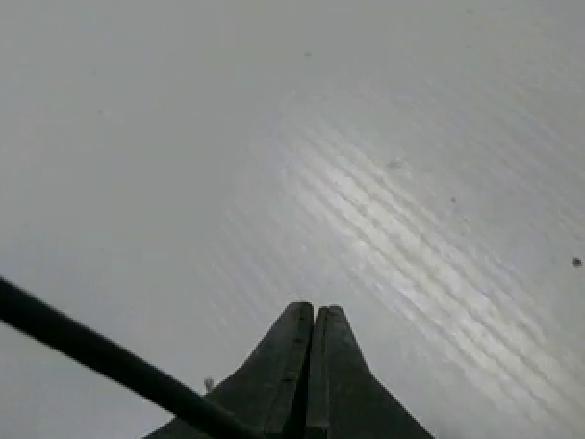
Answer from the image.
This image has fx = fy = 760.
[request] How far back from the lens is the surface at (x=497, y=297), in mm?
[reply] 218
[request] please estimate depth for the surface at (x=347, y=266)
Give it in mm.
[reply] 238
[request] Estimate the camera's range to the surface at (x=380, y=418). Give it in mm.
[reply] 88
